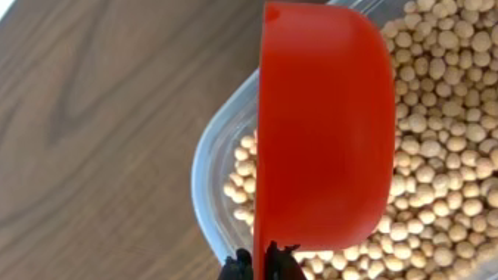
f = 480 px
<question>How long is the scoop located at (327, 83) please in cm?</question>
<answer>About 5.3 cm.</answer>
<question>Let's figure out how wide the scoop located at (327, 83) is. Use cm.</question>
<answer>roughly 2.8 cm</answer>
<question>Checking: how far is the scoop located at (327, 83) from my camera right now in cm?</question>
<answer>9.5 cm.</answer>
